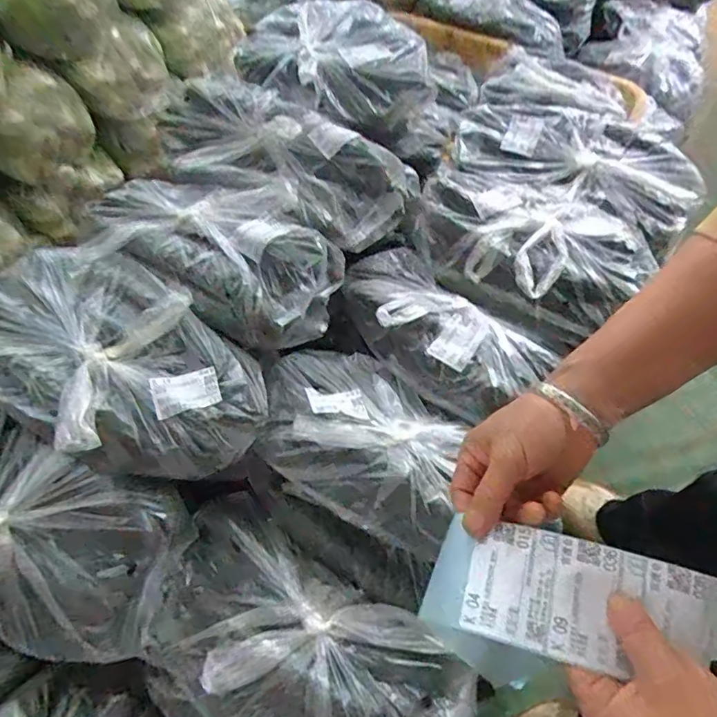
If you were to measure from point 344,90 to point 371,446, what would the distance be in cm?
51.8

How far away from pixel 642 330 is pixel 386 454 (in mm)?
280

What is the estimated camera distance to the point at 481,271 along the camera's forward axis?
0.69m

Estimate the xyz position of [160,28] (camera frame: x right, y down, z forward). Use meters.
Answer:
(-0.394, -0.656, 1.031)

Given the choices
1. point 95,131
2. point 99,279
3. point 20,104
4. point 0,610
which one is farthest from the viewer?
point 95,131

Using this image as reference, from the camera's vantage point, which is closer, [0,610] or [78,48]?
[0,610]

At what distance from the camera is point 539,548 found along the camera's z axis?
0.34 metres

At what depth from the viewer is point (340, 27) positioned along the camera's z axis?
2.520 feet

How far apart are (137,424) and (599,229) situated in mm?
616

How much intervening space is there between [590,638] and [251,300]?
0.46 meters

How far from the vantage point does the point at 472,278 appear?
27.16 inches

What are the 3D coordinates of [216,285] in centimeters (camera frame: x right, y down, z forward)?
(-16.8, -8.6, 61.3)

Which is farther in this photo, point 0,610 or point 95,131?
point 95,131

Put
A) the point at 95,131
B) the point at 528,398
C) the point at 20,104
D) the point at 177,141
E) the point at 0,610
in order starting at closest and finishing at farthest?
the point at 528,398
the point at 0,610
the point at 177,141
the point at 20,104
the point at 95,131

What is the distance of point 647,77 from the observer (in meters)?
1.37

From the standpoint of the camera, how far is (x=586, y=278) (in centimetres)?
65.7

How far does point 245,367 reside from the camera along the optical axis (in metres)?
0.60

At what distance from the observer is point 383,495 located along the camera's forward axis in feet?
1.76

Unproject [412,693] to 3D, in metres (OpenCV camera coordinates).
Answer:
(0.054, 0.335, 0.518)

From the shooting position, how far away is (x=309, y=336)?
0.66 metres

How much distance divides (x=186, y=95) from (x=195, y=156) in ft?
0.31

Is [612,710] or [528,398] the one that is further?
[528,398]

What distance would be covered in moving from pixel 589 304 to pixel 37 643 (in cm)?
73.4
